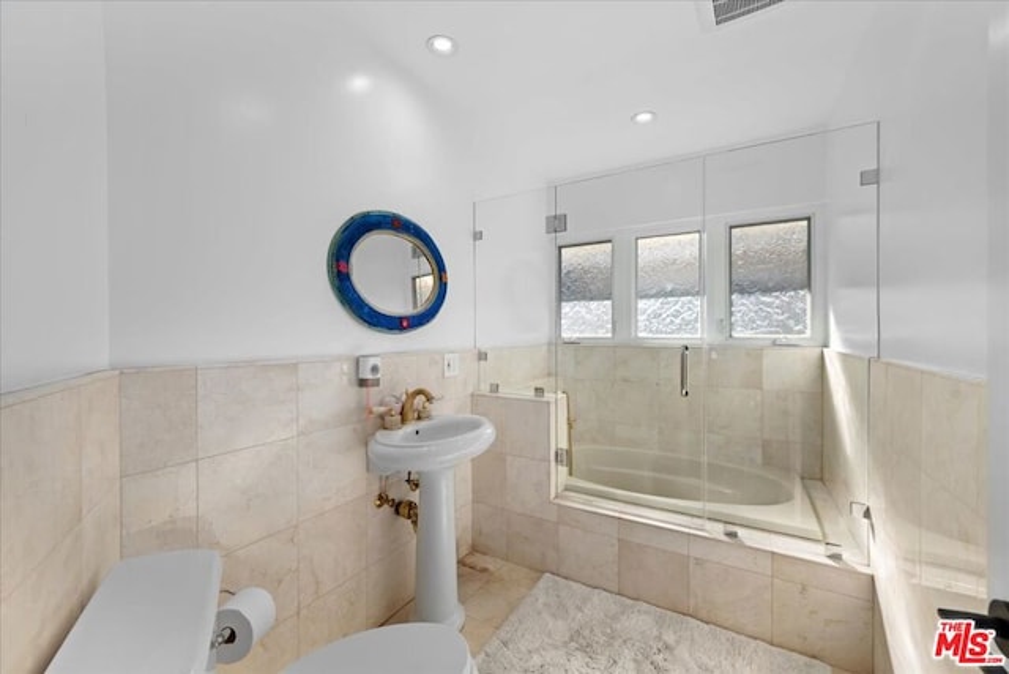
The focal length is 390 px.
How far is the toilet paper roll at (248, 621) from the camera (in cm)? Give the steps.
Edge pixels: (272, 596), (214, 662)
Real size ~ 20.9 cm
Size in the image = sqrt((272 - 214)**2 + (662 - 596)**2) = 88 px
Distance = focal length * real size / size in the image = 390 * 20.9 / 88 = 92.6 cm
